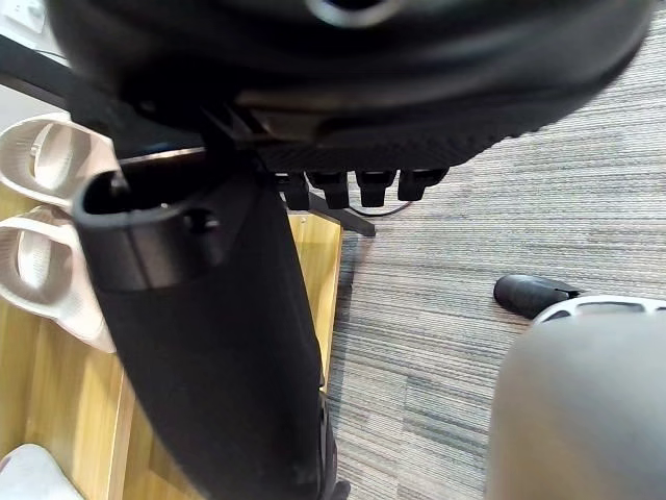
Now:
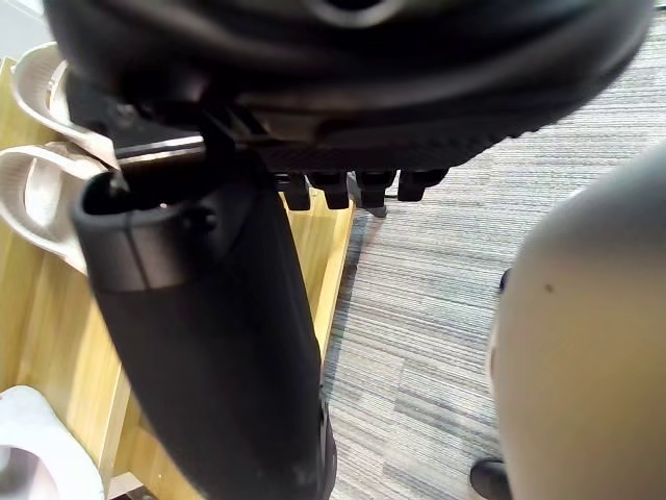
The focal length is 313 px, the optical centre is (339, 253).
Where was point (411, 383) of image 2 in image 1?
[417, 401]
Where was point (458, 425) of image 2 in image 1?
[468, 440]
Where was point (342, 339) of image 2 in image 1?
[344, 360]
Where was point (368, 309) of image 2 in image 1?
[367, 329]
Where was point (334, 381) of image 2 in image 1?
[340, 404]
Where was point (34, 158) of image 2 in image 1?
[21, 229]
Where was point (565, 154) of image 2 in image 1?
[543, 161]
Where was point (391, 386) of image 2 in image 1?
[397, 405]
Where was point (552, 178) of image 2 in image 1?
[532, 185]
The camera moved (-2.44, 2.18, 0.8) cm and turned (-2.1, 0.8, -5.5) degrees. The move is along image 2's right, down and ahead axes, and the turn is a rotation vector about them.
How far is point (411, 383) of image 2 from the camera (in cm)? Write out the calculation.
Same point in image 1: (417, 401)
Lens distortion: small
With the camera's turn undone = (417, 401) rotated by (2.1, -0.8, 5.5) degrees = (397, 393)
Shift in x = 397 - 411 = -14 px
Pixels from centre = 397 - 339 = 58 px
Depth = (focal length * move right - pixels from centre * move ahead) / shift = (313 * (-2.44) - 58 * 0.8) / (-14) = (-763.72 - 46.4) / (-14) = -810.12 / (-14) = 57.9 cm
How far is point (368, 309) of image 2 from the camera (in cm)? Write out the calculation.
Same point in image 1: (367, 329)
Lens distortion: small
With the camera's turn undone = (367, 329) rotated by (2.1, -0.8, 5.5) degrees = (356, 319)
Shift in x = 356 - 368 = -12 px
Pixels from centre = 356 - 339 = 17 px
Depth = (focal length * move right - pixels from centre * move ahead) / shift = (313 * (-2.44) - 17 * 0.8) / (-12) = (-763.72 - 13.6) / (-12) = -777.32 / (-12) = 64.8 cm
